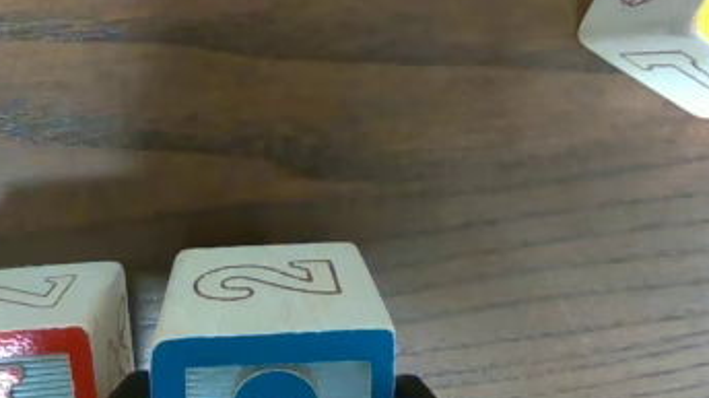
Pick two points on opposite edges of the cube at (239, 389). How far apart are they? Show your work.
Actual size ≈ 2.9 cm
Opposite edges: (151, 388), (392, 393)
Apparent size = √((392 − 151)² + (393 − 388)²) = 241 px
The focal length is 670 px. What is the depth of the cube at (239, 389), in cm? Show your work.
Depth = focal length × actual size ÷ apparent size = 670 × 2.9 ÷ 241 = 8.1 cm
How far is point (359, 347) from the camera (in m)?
0.079
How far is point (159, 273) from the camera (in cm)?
11.6
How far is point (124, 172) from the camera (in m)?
0.113
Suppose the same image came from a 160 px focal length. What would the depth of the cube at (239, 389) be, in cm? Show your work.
Depth = focal length × actual size ÷ apparent size = 160 × 2.9 ÷ 241 = 1.9 cm
